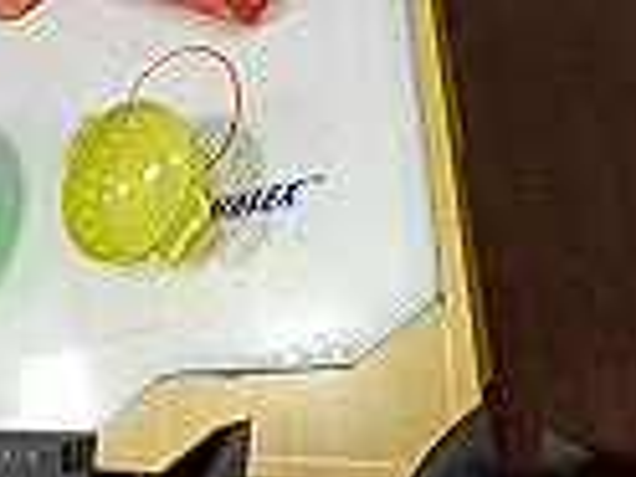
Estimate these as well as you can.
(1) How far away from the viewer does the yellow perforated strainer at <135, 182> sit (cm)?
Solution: Approximately 37.1 cm
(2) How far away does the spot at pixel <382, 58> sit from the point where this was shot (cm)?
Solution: Approximately 31.3 cm
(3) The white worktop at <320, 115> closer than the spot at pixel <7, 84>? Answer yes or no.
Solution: Yes
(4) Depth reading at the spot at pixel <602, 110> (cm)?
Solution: Approximately 91.5 cm
